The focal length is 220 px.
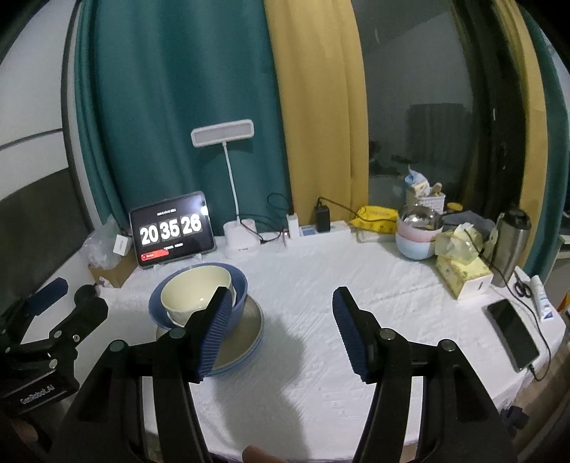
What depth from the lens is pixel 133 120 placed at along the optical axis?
479 mm

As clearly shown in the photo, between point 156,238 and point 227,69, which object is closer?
point 227,69

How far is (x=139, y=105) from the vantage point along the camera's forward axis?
0.463 meters

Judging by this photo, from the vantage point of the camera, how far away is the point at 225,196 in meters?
0.616

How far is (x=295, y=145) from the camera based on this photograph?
53.1cm

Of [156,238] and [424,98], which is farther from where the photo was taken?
[424,98]

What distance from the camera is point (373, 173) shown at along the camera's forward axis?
0.818 m

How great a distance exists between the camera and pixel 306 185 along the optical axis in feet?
1.932

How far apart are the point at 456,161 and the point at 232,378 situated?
137.3 centimetres

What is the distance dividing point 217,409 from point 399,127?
1.036m

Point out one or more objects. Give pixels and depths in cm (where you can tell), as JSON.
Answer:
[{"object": "power strip", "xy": [314, 230], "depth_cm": 61.8}, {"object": "phone", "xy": [513, 335]}, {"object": "tissue box", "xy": [463, 280], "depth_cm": 29.4}, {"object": "steel flask", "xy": [509, 246]}]

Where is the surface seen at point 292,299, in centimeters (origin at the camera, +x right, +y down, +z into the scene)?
(2.0, 13.3, 41.9)

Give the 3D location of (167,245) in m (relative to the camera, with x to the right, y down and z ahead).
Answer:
(-0.329, 0.039, 0.566)

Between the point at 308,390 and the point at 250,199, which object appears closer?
the point at 308,390

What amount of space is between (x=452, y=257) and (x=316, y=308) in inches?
11.78

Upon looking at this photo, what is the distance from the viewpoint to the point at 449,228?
38.7 cm

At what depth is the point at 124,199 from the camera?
1.996 ft

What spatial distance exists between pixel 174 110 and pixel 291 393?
715mm
